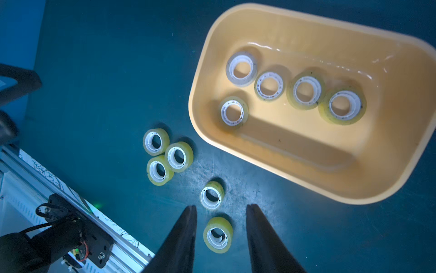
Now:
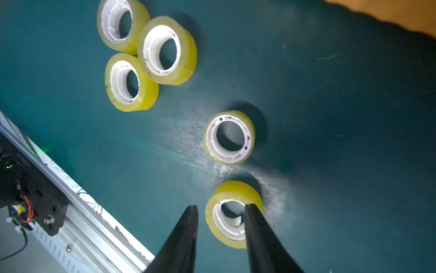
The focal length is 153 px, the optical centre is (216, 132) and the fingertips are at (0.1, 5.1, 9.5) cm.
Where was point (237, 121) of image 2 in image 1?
[215, 189]
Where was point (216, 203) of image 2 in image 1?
[208, 230]
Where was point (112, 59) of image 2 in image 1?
[151, 160]
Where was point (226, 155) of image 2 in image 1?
[211, 205]
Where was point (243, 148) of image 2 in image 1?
[218, 200]
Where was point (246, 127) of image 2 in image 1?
[220, 190]
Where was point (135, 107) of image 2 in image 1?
[163, 183]
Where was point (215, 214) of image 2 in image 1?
[208, 236]
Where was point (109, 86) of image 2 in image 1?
[149, 173]
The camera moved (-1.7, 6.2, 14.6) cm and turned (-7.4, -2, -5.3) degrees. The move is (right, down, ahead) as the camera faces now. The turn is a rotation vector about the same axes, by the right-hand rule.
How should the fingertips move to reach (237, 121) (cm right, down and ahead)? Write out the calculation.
In image 1: (215, 189)
Lens distortion: small, but non-square pixels can throw off triangulation
Depth by eye ≈ 11.9 cm
Right of the camera = (x − centre x) × depth / focal length = (237 − 216) × 11.9 / 153 = 1.6 cm
Down from the camera = (y − centre y) × depth / focal length = (121 − 132) × 11.9 / 153 = -0.9 cm
From the fingertips = (right, down, depth) − fingertips = (1.6, -0.9, 11.9) − (0.1, 5.1, 9.5) = (1.5, -6.0, 2.4) cm
Is that point where the fingertips would close? no
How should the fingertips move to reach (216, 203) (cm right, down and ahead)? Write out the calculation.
In image 1: (208, 230)
Lens distortion: small, but non-square pixels can throw off triangulation
Depth by eye ≈ 13.0 cm
Right of the camera ≈ -0.1 cm
Down from the camera ≈ 5.6 cm
From the fingertips = (right, down, depth) − fingertips = (-0.1, 5.6, 13.0) − (0.1, 5.1, 9.5) = (-0.2, 0.5, 3.5) cm
Is that point where the fingertips would close? no
